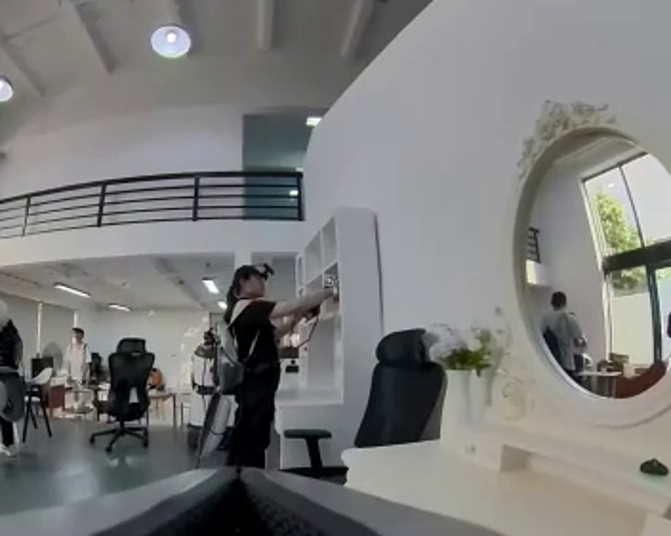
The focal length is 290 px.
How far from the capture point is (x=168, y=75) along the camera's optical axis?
4.069m

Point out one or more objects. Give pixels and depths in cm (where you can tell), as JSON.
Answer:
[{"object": "oval white-framed mirror", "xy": [616, 266]}, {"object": "black office chair", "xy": [408, 395], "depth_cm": 113.5}]

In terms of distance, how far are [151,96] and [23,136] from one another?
107.00 inches

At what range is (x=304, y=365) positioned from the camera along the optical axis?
7.363 feet

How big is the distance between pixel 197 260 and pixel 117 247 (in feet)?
3.942

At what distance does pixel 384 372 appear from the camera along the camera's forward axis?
1.366 metres

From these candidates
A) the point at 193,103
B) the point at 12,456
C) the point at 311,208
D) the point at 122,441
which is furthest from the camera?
the point at 193,103

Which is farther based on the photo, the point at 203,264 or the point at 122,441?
the point at 203,264

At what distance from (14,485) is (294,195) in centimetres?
452.7

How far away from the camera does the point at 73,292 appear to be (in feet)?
13.905

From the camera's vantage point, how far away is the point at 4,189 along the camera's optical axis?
9.732 feet

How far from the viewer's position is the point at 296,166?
4.499m

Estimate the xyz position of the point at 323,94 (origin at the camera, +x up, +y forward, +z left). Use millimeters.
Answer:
(2907, 4744, 72)

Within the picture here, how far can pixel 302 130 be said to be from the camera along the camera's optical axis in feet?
15.600

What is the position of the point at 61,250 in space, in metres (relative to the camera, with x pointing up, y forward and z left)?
(0.486, 3.085, 3.967)

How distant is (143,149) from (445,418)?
201.16 inches

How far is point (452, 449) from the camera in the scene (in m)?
0.726

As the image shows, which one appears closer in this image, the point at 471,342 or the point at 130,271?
the point at 471,342
